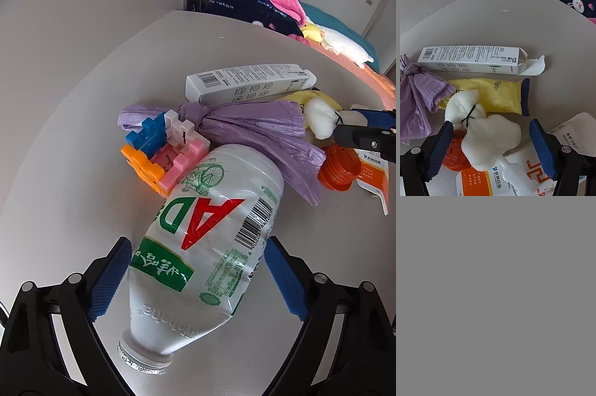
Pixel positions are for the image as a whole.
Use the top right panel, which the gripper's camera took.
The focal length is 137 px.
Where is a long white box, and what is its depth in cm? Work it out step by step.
Pixel: (473, 59)
Endpoints: (480, 72), (482, 45)
Size in pixels = sqrt((482 - 480)^2 + (72 - 45)^2) = 27 px
Real size: about 3.3 cm
Distance from the camera = focal length * real size / size in pixels = 137 * 3.3 / 27 = 16.7 cm
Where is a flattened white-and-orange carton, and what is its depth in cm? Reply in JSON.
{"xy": [509, 190], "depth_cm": 8.5}
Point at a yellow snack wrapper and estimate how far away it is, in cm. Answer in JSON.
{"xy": [491, 96], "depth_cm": 13.6}
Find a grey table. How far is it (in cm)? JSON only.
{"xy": [569, 54], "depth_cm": 16.7}
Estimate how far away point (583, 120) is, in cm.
11.5
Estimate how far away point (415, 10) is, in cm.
23.6
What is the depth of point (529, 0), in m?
0.23
